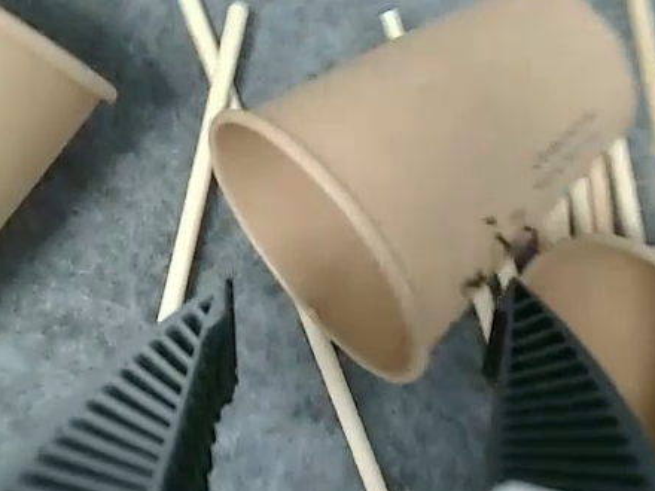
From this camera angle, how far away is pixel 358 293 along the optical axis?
0.186 meters

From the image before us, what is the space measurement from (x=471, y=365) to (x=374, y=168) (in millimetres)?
101

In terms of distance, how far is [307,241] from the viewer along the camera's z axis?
0.187 meters

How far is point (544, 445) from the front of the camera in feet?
0.295

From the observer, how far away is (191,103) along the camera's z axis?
0.194 m

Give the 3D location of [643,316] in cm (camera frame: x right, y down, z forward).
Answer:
(9.7, 2.2, 21.5)

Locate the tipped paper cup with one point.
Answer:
(441,167)

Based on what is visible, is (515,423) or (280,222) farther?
(280,222)

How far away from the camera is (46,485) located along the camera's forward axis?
0.085 metres

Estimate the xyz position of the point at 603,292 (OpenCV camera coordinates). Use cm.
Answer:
(8.4, 1.4, 21.2)

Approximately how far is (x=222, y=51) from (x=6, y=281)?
90 mm

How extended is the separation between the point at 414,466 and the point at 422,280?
0.331ft

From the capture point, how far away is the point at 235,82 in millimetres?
197

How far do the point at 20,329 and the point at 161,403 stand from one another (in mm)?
109

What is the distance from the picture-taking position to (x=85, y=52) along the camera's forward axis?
0.617ft

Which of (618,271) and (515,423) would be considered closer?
(515,423)

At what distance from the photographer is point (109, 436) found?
0.093 meters
